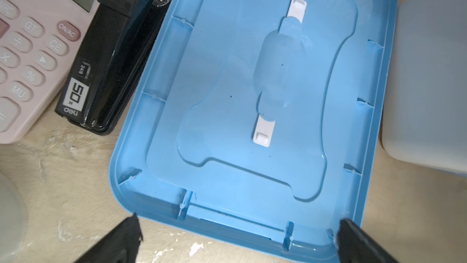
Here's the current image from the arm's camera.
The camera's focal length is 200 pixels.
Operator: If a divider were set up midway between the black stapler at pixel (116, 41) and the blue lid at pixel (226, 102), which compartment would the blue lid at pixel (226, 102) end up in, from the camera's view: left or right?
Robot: right
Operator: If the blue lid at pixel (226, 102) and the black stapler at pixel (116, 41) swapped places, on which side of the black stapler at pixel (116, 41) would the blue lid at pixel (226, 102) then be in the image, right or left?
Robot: left
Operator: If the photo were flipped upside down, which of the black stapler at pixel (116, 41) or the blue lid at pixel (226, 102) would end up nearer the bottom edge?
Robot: the black stapler
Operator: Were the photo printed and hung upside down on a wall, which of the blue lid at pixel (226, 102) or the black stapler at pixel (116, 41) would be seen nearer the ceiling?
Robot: the blue lid
